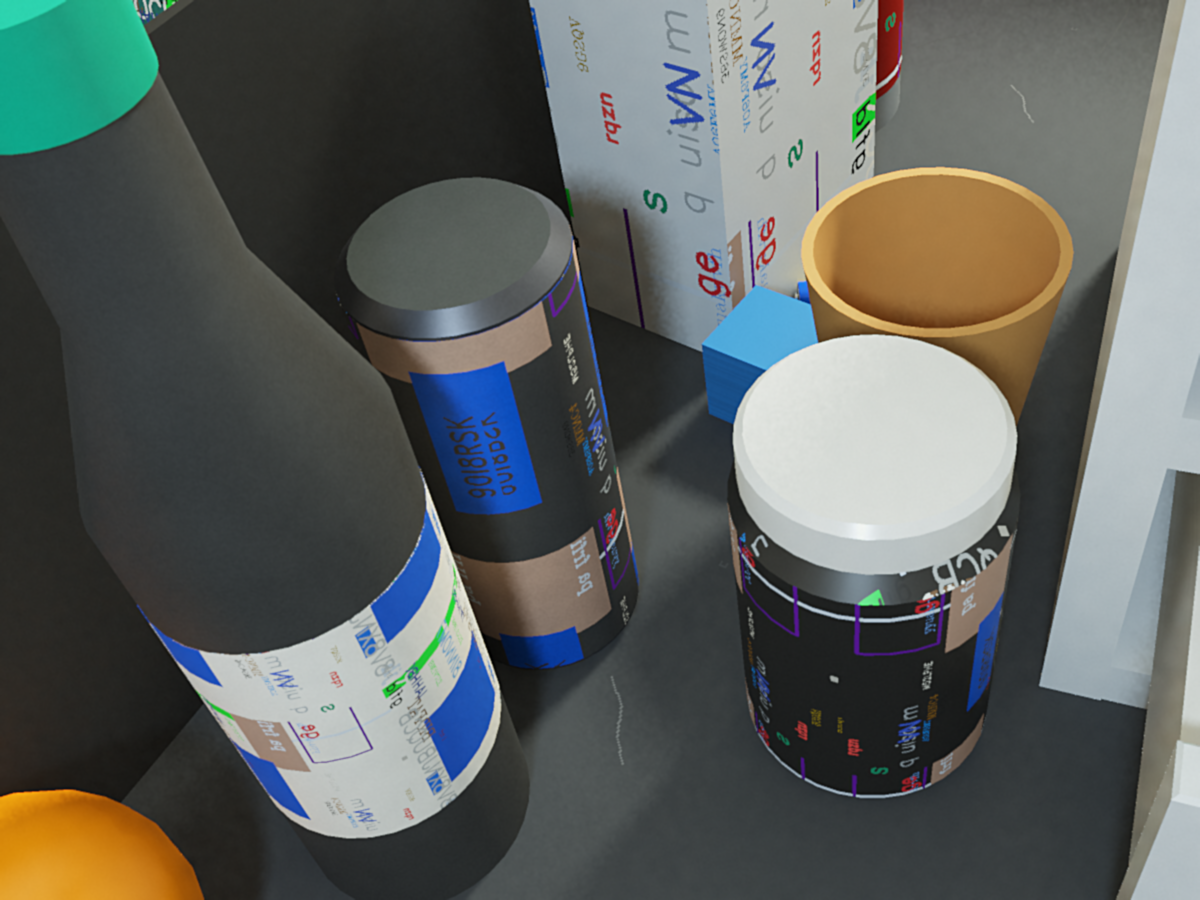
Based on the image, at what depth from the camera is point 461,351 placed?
0.872ft

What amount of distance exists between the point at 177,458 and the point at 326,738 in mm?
77

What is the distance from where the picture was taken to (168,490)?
20.9 centimetres

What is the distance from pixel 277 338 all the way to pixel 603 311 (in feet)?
0.83

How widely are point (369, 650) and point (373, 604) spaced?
1.1 cm

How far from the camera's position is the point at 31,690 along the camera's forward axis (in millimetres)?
310

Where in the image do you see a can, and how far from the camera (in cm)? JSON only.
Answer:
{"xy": [500, 408], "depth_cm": 28.0}

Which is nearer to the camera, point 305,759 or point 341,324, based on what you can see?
point 305,759

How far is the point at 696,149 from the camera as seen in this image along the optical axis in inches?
14.63

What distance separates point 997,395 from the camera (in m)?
0.26

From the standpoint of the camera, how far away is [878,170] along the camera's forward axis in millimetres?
491

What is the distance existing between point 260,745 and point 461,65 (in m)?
0.22

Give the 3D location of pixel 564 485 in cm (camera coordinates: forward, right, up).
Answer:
(30.6, -0.8, -0.8)

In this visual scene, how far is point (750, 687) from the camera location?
32.0cm

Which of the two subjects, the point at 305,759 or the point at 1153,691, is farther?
the point at 1153,691

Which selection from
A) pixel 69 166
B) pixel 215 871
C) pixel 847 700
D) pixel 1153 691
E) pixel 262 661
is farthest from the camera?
pixel 215 871

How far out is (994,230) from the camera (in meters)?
0.35

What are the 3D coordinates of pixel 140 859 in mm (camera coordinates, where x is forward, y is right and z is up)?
(278, -100, -89)
